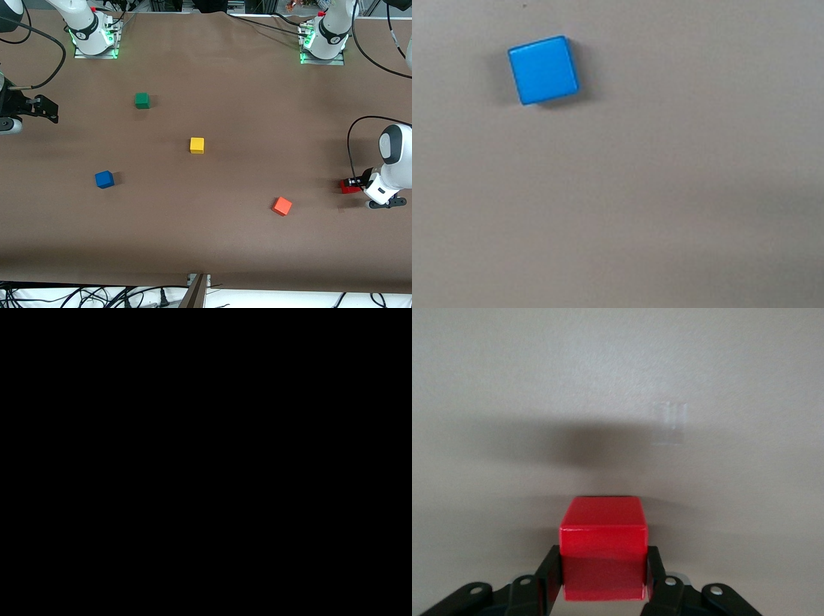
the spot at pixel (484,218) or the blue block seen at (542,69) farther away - the spot at pixel (484,218)
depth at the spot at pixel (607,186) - 21.9 in
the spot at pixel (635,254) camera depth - 22.5 in
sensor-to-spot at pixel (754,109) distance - 21.6 in
